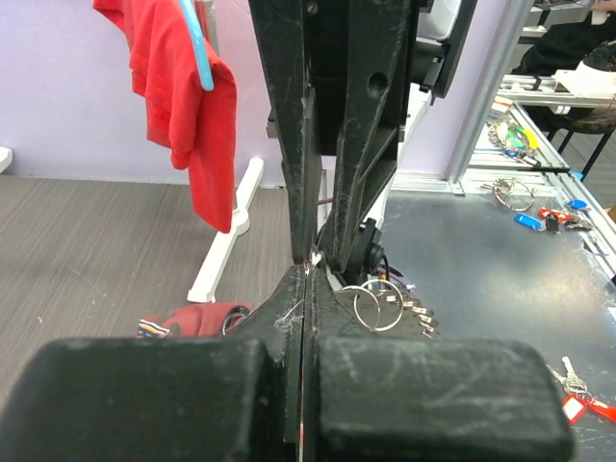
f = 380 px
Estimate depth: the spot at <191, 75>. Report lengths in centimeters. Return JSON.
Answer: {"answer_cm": 35.7}
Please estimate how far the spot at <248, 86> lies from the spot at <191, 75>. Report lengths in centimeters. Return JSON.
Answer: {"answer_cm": 34.7}
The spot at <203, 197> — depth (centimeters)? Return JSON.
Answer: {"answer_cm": 50.0}
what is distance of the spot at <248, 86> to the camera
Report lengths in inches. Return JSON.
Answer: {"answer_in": 26.9}
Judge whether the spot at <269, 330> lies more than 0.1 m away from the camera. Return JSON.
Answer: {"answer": false}
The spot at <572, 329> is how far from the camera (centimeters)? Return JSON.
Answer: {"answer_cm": 56.0}
